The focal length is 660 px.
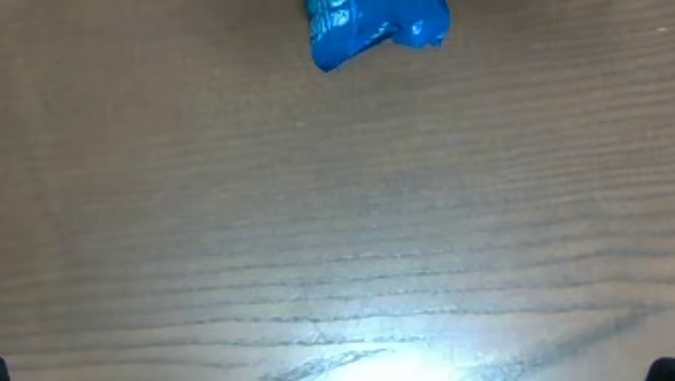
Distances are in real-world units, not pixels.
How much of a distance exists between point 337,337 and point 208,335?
0.181ft

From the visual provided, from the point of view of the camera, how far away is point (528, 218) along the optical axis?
0.897ft

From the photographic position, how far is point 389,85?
10.59 inches

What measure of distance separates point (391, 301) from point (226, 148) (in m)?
0.095

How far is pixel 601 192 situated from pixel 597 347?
65 mm

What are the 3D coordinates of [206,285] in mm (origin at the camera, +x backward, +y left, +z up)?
(-280, 56, -40)

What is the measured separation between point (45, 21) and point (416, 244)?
0.182 meters

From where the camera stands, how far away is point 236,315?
28.1 centimetres

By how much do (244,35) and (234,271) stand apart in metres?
0.099

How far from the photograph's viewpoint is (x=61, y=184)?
0.906 feet

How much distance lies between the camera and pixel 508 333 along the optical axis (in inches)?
10.98

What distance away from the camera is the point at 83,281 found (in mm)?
281

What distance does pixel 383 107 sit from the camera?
27.0 cm

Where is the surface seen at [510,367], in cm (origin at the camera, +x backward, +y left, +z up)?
(-28.0, -7.3, -7.5)

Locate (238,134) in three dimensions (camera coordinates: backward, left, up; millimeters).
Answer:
(-272, 41, 24)

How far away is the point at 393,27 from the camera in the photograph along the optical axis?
9.37 inches

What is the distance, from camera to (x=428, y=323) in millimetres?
279

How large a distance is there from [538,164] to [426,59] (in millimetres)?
63
